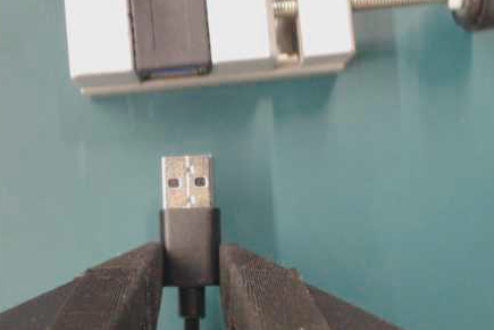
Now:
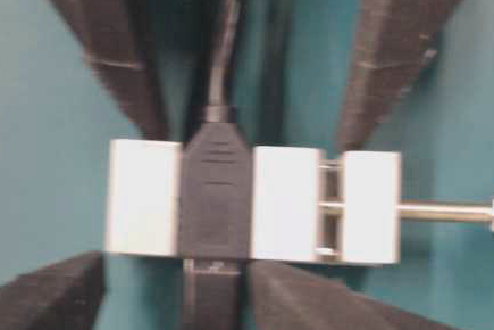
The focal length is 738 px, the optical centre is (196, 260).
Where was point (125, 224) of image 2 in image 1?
[83, 47]
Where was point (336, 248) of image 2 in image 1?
[298, 52]
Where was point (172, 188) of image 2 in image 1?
[125, 5]
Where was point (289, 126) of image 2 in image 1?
out of view
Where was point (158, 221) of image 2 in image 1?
[115, 39]
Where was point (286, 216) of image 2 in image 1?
[240, 18]
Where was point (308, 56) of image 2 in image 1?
out of view
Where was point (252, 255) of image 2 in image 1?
[210, 60]
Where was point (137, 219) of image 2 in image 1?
[95, 40]
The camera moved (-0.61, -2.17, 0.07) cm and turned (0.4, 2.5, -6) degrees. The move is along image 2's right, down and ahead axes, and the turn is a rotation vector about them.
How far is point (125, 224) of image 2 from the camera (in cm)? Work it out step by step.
Match in image 1: (83, 47)
Lens distortion: small
With the camera's turn undone = (83, 47) rotated by (-0.4, -2.5, 6) degrees = (73, 39)
Parallax in y = 39 - 224 = -185 px
Pixels from centre = 39 - 260 = -221 px
Depth = (focal length * move down - pixels from centre * move ahead) / parallax = (738 * (-2.17) - (-221) * 0.07) / (-185) = (-1601.46 - (-15.47)) / (-185) = -1585.99 / (-185) = 8.6 cm
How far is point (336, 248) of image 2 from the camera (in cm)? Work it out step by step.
Match in image 1: (298, 52)
Lens distortion: small
With the camera's turn undone = (298, 52) rotated by (-0.4, -2.5, 6) degrees = (286, 69)
Parallax in y = 69 - 248 = -179 px
Pixels from centre = 69 - 260 = -191 px
Depth = (focal length * move down - pixels from centre * move ahead) / parallax = (738 * (-2.17) - (-191) * 0.07) / (-179) = (-1601.46 - (-13.37)) / (-179) = -1588.09 / (-179) = 8.9 cm
